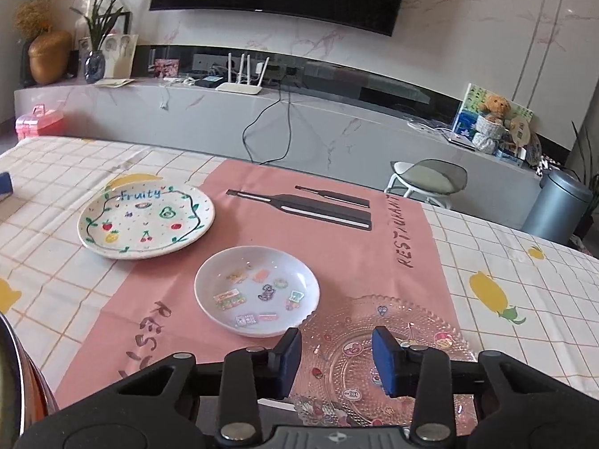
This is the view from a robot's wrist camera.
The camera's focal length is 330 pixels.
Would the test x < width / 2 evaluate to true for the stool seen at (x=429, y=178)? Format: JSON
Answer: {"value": "no"}
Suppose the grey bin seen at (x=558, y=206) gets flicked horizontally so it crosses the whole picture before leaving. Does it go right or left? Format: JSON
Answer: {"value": "left"}
